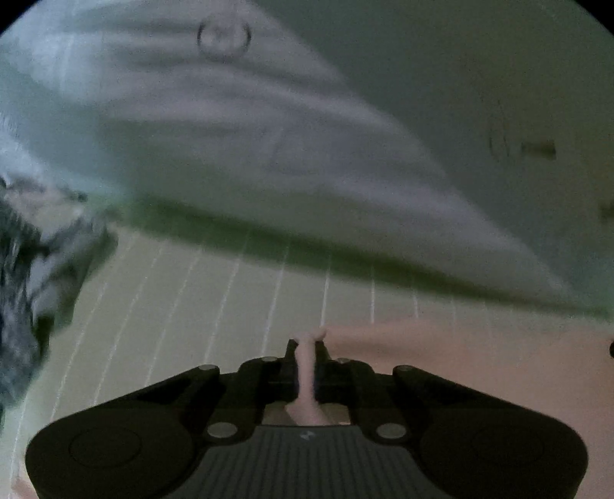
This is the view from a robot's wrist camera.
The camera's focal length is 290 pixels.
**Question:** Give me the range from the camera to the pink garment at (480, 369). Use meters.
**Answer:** 0.185

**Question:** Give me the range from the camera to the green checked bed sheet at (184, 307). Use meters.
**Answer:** 0.205

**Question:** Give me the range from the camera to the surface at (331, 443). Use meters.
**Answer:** 0.055

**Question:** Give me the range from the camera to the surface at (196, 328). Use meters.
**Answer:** 0.196

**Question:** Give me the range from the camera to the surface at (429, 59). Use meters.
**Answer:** 0.099

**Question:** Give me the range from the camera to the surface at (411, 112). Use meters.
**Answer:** 0.126

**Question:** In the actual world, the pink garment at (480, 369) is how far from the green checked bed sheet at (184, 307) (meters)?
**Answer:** 0.235

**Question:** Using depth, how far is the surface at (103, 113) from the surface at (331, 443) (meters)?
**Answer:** 0.223

